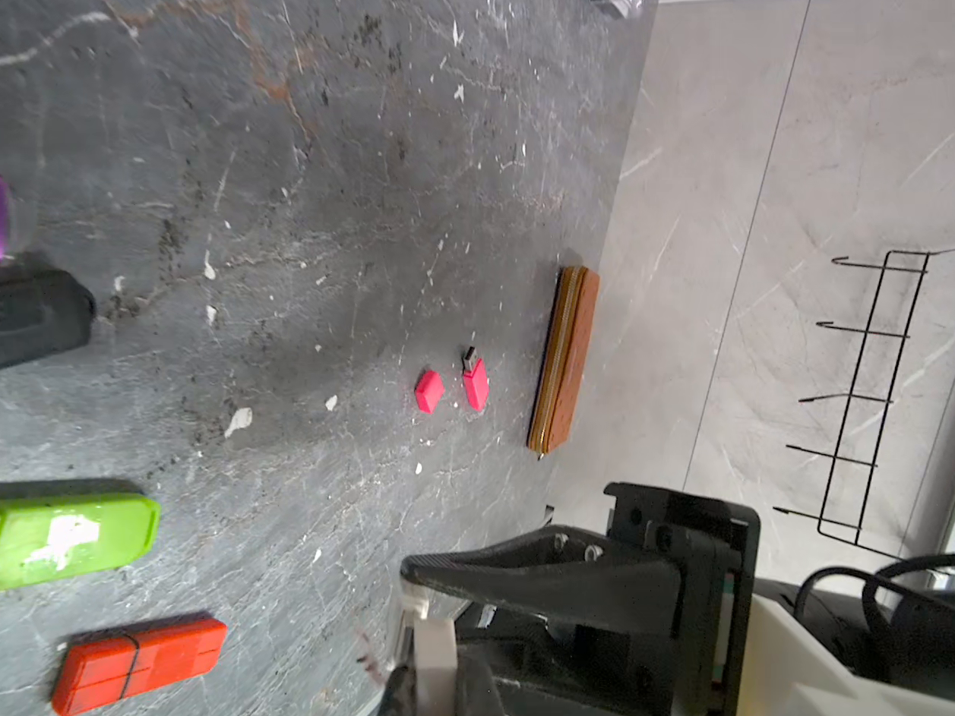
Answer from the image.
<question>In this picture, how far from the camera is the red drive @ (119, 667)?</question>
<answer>151 mm</answer>
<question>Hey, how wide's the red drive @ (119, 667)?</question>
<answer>20 mm</answer>
